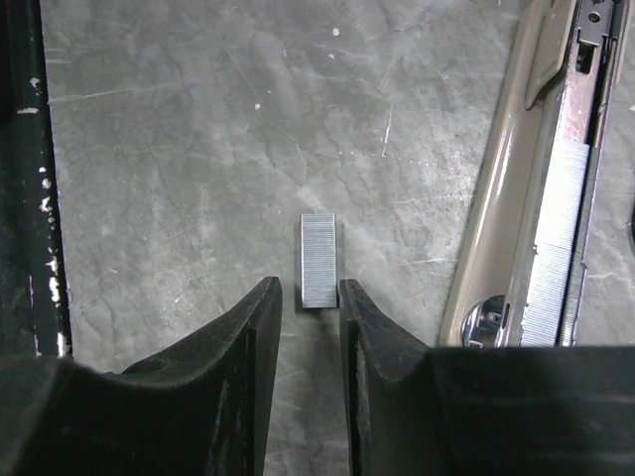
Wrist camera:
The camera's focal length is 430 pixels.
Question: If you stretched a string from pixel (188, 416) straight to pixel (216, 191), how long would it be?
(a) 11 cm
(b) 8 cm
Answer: (a)

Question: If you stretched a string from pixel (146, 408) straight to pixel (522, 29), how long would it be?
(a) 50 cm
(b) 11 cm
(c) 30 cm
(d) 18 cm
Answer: (d)

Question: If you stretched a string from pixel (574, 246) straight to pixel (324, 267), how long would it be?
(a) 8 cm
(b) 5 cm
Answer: (a)

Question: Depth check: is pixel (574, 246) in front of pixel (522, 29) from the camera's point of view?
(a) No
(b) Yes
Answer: (b)

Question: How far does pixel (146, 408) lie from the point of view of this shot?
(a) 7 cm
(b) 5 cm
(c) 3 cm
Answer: (b)

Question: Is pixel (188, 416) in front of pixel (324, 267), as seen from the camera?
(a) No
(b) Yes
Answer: (b)

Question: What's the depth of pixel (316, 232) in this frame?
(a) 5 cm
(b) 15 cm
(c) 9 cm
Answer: (b)

